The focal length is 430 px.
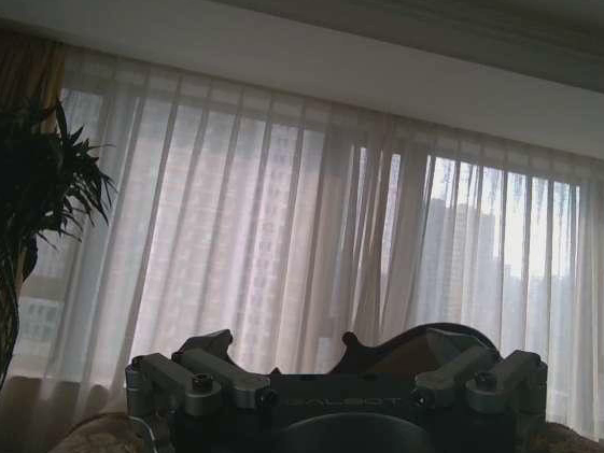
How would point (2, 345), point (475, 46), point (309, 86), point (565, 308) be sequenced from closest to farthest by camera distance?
point (2, 345)
point (475, 46)
point (309, 86)
point (565, 308)

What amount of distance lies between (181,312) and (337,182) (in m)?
1.20

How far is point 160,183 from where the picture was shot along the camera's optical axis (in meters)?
2.46

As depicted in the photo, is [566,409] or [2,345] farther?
[566,409]

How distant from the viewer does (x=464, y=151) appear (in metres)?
2.83

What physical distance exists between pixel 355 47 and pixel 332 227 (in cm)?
104.7

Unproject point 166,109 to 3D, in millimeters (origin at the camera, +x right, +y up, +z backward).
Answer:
(-804, 697, -2545)

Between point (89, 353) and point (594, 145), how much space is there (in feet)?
10.31

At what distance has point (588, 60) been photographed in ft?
6.39

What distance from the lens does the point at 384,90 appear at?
90.70 inches

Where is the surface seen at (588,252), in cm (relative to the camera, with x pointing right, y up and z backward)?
(195.7, -17.6, -284.5)

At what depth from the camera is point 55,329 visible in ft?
7.43

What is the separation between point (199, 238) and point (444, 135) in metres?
1.72

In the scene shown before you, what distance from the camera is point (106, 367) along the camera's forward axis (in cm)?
226.3

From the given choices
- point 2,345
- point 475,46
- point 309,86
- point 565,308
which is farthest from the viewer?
point 565,308

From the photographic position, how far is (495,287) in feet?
8.86

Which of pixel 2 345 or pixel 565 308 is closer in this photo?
pixel 2 345

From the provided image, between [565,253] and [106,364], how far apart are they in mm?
2942

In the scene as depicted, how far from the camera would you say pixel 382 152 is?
2718 millimetres

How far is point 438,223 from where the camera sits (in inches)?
107.09

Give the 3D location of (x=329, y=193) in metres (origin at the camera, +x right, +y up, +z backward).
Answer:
(0.173, 0.205, -2.617)

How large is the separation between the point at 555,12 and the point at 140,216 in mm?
2269

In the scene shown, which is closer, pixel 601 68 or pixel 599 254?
pixel 601 68
